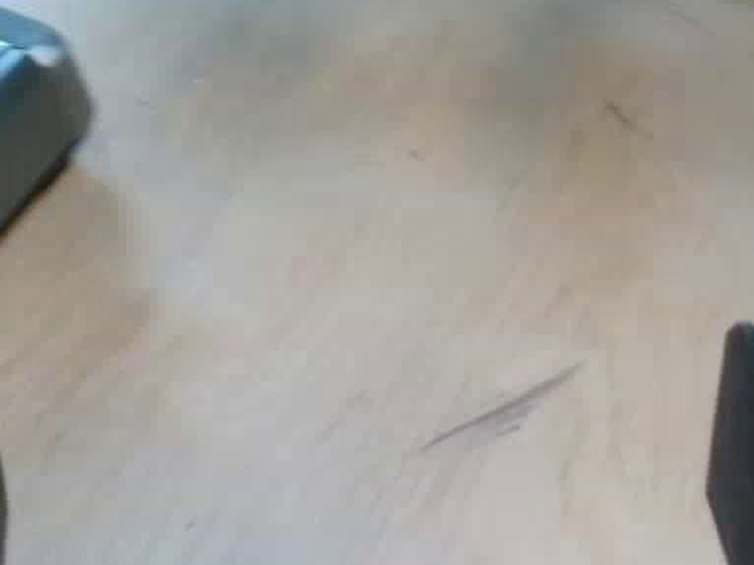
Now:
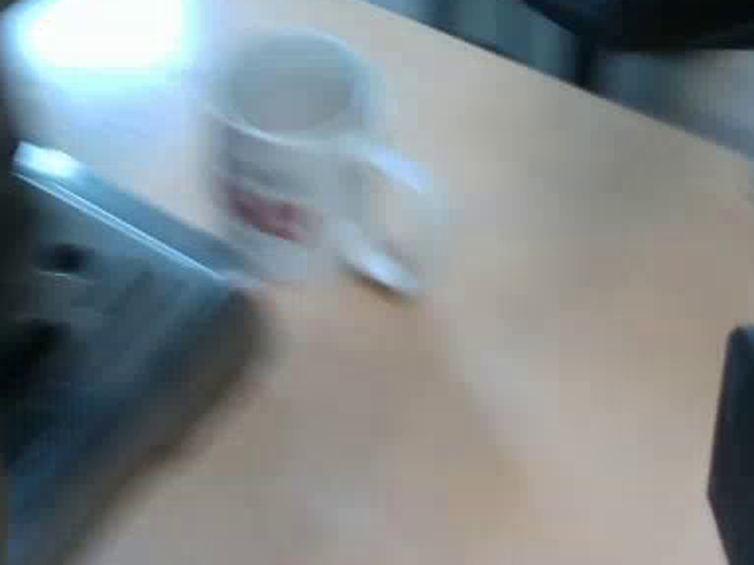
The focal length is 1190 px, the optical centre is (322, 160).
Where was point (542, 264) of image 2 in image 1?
[393, 23]
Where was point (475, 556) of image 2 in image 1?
[338, 315]
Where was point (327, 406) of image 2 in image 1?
[169, 187]
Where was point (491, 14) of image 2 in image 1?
out of view
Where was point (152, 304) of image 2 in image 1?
out of view
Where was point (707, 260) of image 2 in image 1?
[566, 1]
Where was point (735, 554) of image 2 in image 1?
on the gripper
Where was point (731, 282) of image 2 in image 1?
[591, 19]
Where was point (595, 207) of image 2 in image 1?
out of view
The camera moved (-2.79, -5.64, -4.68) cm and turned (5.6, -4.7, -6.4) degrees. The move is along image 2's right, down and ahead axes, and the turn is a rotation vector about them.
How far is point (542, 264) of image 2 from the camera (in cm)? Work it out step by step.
In image 1: (393, 23)
Lens distortion: small
With the camera's turn undone = (393, 23) rotated by (-5.6, 4.7, 6.4) degrees = (499, 153)
Shift in y = 153 − 264 = -111 px
Pixels from centre = 153 − 160 = -7 px
Depth = (focal length × move down − pixels from centre × move ahead) ÷ shift = (1190 × (-5.64) − (-7) × (-4.68)) ÷ (-111) = (-6711.6 − 32.76) ÷ (-111) = -6744.36 ÷ (-111) = 60.8 cm
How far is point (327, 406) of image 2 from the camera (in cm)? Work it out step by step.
In image 1: (169, 187)
Lens distortion: small
With the camera's turn undone = (169, 187) rotated by (-5.6, 4.7, 6.4) degrees = (258, 291)
Shift in y = 291 − 406 = -115 px
Pixels from centre = 291 − 160 = 131 px
Depth = (focal length × move down − pixels from centre × move ahead) ÷ shift = (1190 × (-5.64) − 131 × (-4.68)) ÷ (-115) = (-6711.6 − (-613.08)) ÷ (-115) = -6098.52 ÷ (-115) = 53.0 cm
